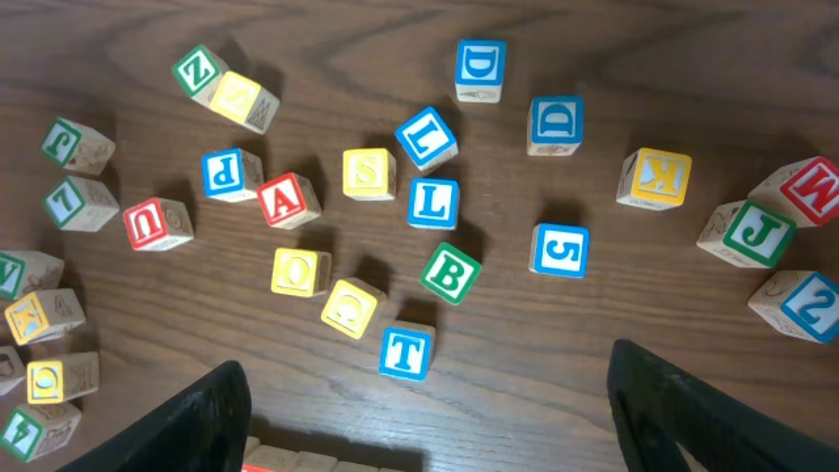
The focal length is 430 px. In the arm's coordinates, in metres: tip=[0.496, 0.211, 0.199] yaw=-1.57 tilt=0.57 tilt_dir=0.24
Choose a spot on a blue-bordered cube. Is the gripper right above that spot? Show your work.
Blue-bordered cube: pixel (557, 112)
Spot straight below the gripper: (460, 320)
Error right in the picture ≈ 0.062 m
Error up in the picture ≈ 0.131 m
Picture right, in the arm's axes = (cos(yaw), sin(yaw)) = (cos(-1.57), sin(-1.57)) = (0.001, -1.000)
Picture up, in the arm's axes = (-sin(yaw), cos(yaw)) = (1.000, 0.001)
Move = error right × picture right + error up × picture up = 0.062 × (0.001, -1.000) + 0.131 × (1.000, 0.001) = (0.131, -0.062) m
Goal = tip + move = (0.496, 0.211) + (0.131, -0.062) = (0.627, 0.149) m
Length of the move = √(0.131² + (-0.062)²) = 0.145 m
Lined up (within 0.02 m)? 0.145 ≥ 0.02, so no
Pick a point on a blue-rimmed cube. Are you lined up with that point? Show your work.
Blue-rimmed cube: pixel (481, 53)
Spot straight below the gripper: (460, 320)
Error right in the picture ≈ 0.016 m
Error up in the picture ≈ 0.172 m
Picture right, in the arm's axes = (cos(yaw), sin(yaw)) = (cos(-1.57), sin(-1.57)) = (0.001, -1.000)
Picture up, in the arm's axes = (-sin(yaw), cos(yaw)) = (1.000, 0.001)
Move = error right × picture right + error up × picture up = 0.016 × (0.001, -1.000) + 0.172 × (1.000, 0.001) = (0.172, -0.016) m
Goal = tip + move = (0.496, 0.211) + (0.172, -0.016) = (0.668, 0.195) m
Length of the move = √(0.172² + (-0.016)²) = 0.173 m
Lined up (within 0.02 m)? 0.173 ≥ 0.02, so no
